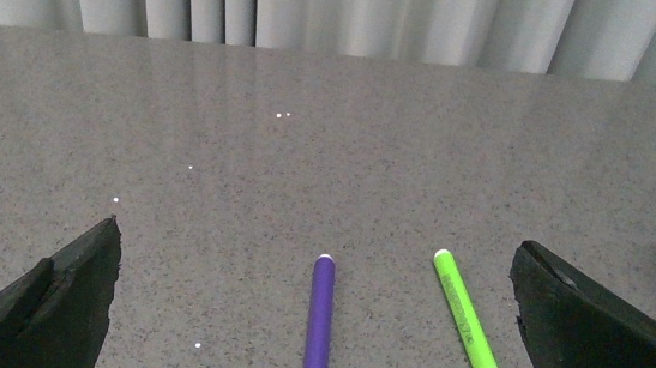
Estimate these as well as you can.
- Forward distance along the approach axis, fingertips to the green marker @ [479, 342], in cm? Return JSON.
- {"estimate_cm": 12.3}
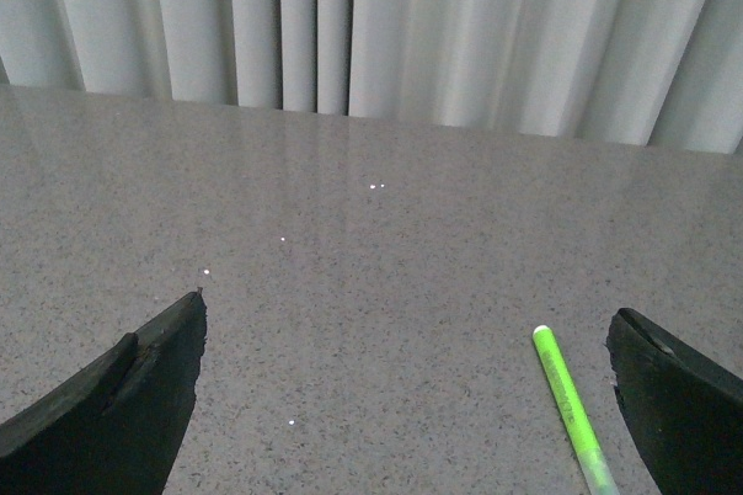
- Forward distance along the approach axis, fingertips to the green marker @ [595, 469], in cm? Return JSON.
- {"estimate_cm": 9.2}
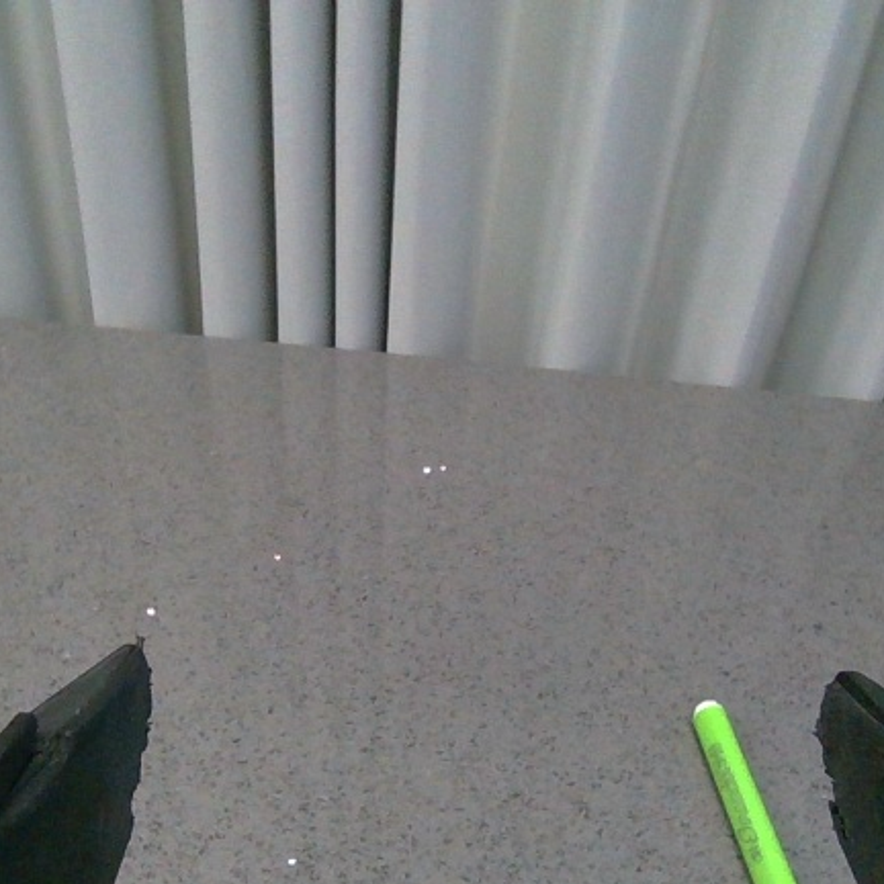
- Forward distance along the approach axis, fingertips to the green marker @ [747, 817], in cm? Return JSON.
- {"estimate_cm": 13.9}
